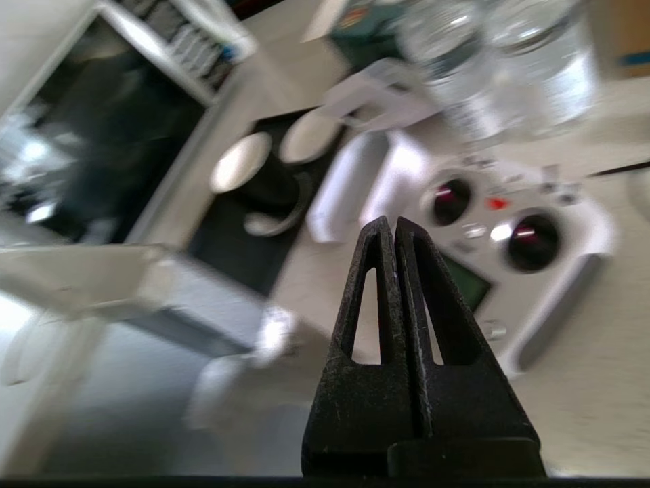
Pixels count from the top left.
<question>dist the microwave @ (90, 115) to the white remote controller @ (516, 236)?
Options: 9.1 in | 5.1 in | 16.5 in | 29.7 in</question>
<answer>29.7 in</answer>
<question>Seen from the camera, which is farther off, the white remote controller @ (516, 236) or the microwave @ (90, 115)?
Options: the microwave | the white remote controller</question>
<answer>the microwave</answer>
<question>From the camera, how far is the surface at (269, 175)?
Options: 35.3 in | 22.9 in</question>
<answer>22.9 in</answer>
